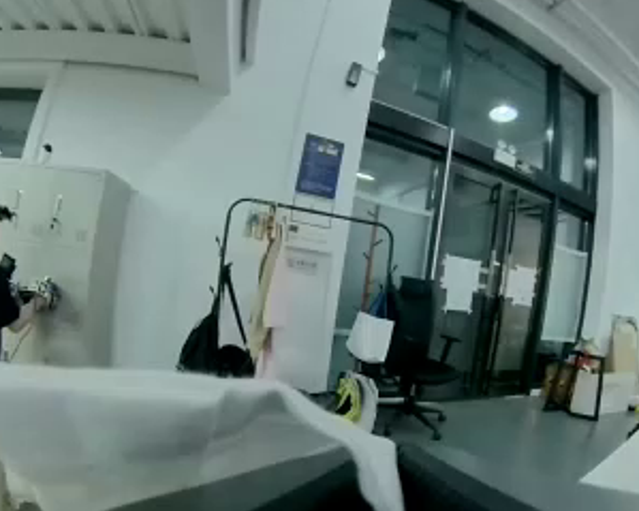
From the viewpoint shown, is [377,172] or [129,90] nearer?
[129,90]

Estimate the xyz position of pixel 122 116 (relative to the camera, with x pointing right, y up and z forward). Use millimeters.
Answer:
(-1409, 981, 2145)

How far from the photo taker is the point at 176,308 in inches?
86.56

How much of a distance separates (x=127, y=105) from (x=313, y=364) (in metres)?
2.313

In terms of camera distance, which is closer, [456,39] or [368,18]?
[368,18]

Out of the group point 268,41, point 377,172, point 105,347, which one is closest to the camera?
point 105,347

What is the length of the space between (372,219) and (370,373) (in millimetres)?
1430

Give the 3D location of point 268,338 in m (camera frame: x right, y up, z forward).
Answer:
(-0.291, -0.454, 1.769)

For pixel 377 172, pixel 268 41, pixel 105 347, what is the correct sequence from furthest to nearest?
pixel 377 172 > pixel 268 41 > pixel 105 347

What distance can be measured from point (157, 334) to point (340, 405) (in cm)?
133.8

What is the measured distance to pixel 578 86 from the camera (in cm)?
363.2

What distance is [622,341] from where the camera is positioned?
3149 mm

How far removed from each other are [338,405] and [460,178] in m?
2.511

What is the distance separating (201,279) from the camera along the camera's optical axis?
2239 millimetres

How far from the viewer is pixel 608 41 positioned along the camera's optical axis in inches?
112.99

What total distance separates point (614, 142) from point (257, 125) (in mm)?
4761

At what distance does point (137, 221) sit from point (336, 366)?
196.2 cm

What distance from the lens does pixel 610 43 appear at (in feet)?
9.485

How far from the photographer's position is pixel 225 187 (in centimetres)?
228.6

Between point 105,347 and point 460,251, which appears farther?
point 460,251

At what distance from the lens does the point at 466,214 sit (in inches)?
123.25

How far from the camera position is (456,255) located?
308.3 centimetres

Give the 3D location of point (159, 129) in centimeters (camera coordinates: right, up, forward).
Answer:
(-113.9, 88.2, 219.8)
